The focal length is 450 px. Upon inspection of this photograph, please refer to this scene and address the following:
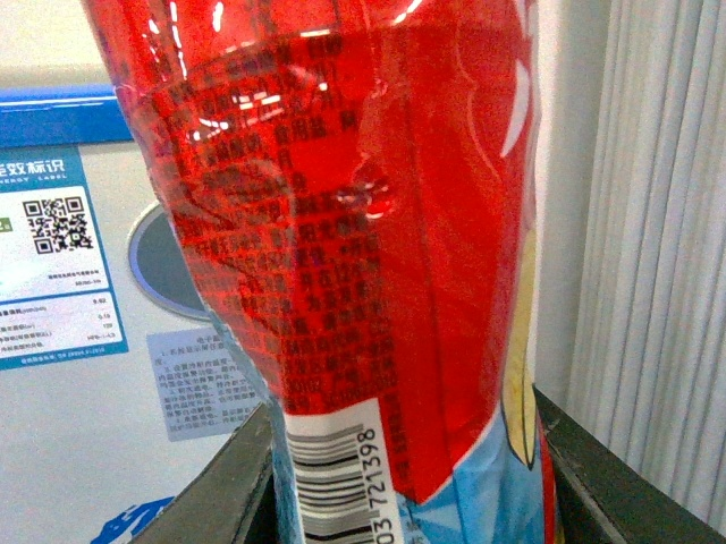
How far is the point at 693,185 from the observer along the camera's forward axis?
51.9 centimetres

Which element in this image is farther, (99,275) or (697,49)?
(697,49)

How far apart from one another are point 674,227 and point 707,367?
172 millimetres

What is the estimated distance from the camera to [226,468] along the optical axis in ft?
0.228

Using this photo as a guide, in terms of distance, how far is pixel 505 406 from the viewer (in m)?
0.068

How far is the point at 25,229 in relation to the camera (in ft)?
0.778

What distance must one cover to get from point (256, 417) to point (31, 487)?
0.982 feet

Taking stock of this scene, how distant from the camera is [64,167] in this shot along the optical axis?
0.233 m

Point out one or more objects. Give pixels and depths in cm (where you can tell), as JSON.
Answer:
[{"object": "barcode", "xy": [335, 482], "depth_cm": 6.2}, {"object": "drink", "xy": [374, 227]}]

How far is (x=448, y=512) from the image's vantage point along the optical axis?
0.064 meters

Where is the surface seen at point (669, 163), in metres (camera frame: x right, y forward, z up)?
(0.368, 0.537, 0.137)

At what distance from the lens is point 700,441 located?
1.830ft

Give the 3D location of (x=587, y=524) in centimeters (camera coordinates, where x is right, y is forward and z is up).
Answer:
(3.3, 6.7, -3.7)

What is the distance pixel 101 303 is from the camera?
0.849 ft

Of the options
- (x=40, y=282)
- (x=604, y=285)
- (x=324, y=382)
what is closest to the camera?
(x=324, y=382)

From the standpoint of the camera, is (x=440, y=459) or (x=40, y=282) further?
(x=40, y=282)

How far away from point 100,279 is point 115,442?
0.111m

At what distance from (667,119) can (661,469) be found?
472 mm
